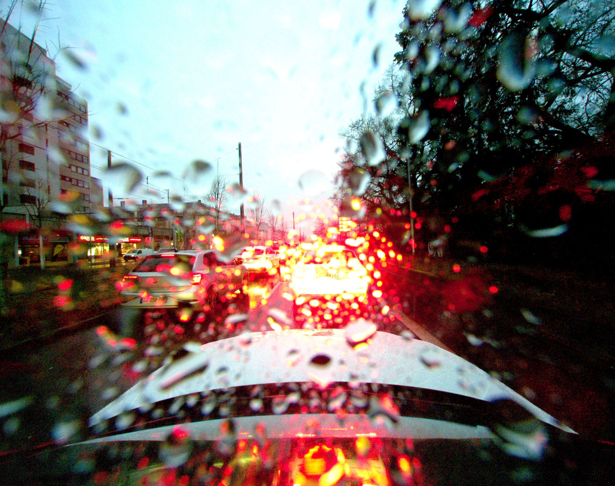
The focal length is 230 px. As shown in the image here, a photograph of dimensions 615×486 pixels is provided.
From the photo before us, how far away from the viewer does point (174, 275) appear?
4.53m

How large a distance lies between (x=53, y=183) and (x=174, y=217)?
101 feet

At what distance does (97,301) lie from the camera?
19.2 feet

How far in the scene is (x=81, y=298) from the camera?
6.51 m

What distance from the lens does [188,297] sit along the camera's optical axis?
4.46 meters

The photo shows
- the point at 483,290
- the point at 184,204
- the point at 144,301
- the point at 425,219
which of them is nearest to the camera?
the point at 144,301

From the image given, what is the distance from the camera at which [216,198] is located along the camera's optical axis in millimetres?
13929

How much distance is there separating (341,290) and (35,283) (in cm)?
1405

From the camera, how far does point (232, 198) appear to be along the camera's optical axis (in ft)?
48.2

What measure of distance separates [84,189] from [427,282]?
69.2 meters

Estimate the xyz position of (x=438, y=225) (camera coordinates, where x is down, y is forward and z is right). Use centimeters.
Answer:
(-91, 1342, 737)

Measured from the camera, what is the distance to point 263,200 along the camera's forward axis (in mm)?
24900

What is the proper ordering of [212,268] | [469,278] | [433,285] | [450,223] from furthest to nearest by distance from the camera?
[450,223] > [433,285] > [469,278] > [212,268]

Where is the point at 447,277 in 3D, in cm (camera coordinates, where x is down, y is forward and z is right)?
(121, 789, 465)

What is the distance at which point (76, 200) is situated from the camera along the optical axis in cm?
4806

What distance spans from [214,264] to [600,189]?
10008 mm

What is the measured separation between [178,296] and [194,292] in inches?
12.0

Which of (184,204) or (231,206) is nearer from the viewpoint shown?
(231,206)

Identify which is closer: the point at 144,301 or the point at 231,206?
the point at 144,301

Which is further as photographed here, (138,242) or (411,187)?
(138,242)

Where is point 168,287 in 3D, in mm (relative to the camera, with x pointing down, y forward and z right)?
(882, 4473, -2792)

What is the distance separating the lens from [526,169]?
6176 millimetres

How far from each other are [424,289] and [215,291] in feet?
20.7
